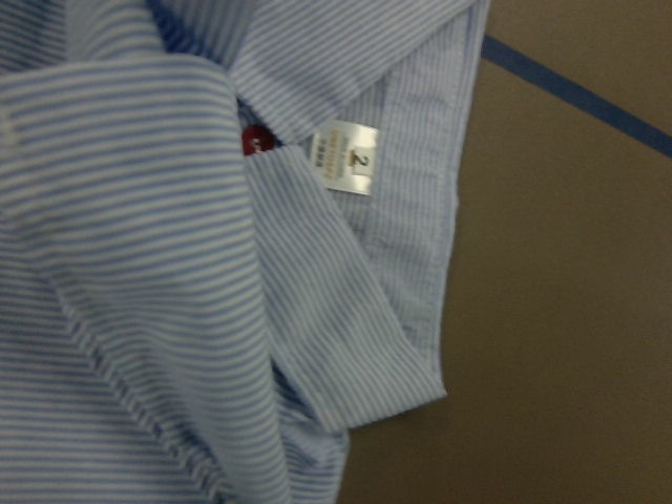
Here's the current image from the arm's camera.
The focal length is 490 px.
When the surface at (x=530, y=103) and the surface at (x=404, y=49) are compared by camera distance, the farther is the surface at (x=530, y=103).
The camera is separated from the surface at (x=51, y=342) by 0.14 m.
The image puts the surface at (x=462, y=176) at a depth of 0.19 m.
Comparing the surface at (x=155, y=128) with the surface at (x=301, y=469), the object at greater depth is the surface at (x=301, y=469).
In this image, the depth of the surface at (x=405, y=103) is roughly 0.18 m.
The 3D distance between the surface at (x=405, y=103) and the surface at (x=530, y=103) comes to 0.06 m.
